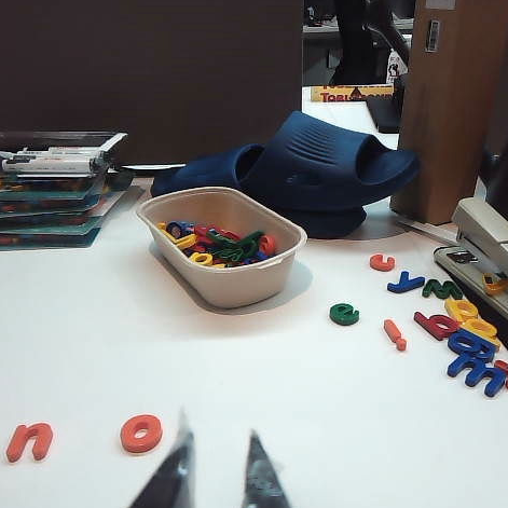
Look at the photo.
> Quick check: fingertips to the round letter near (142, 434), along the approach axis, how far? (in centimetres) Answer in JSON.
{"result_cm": 13.5}
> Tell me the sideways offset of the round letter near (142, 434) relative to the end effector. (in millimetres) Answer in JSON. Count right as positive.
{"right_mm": -68}
